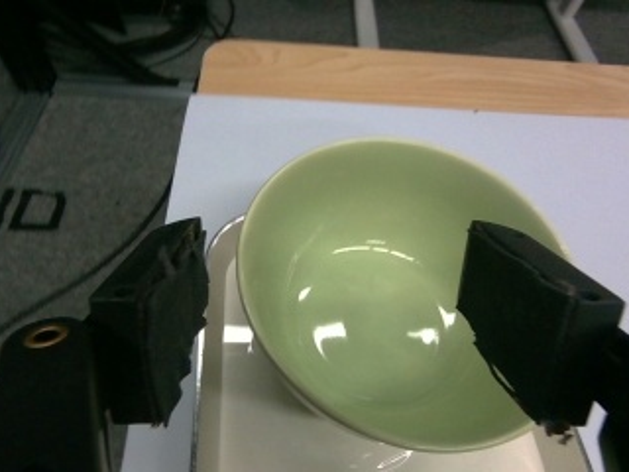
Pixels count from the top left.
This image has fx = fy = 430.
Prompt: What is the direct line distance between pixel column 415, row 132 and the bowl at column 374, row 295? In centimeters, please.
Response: About 12.8 centimeters apart.

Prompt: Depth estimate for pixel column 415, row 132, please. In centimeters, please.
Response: It's 28.5 centimeters away.

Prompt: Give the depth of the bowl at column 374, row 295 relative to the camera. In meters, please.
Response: The depth is 0.210 meters.

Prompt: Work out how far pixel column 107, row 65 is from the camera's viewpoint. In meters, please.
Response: It's about 1.162 meters away.

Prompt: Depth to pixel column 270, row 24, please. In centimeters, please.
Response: Its depth is about 139.3 centimeters.

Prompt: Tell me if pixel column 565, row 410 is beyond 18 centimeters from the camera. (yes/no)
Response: No

